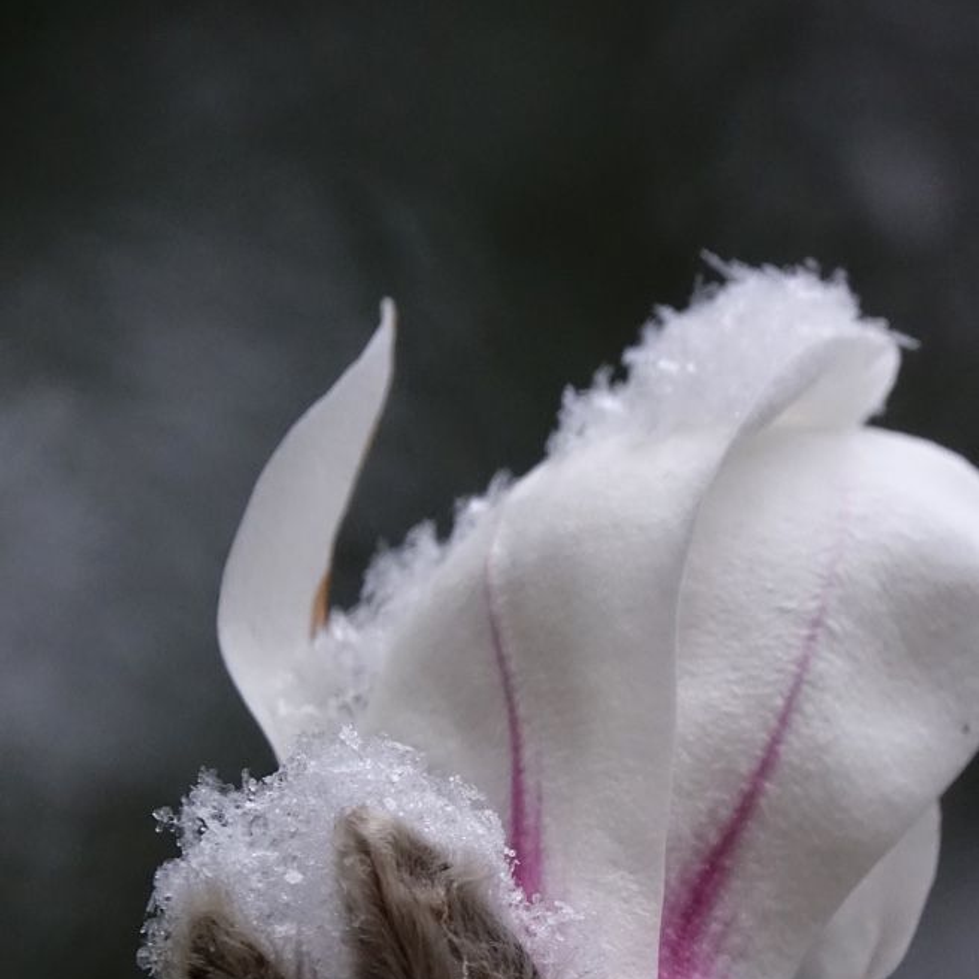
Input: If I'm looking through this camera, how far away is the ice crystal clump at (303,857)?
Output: Approx. 16.3 cm
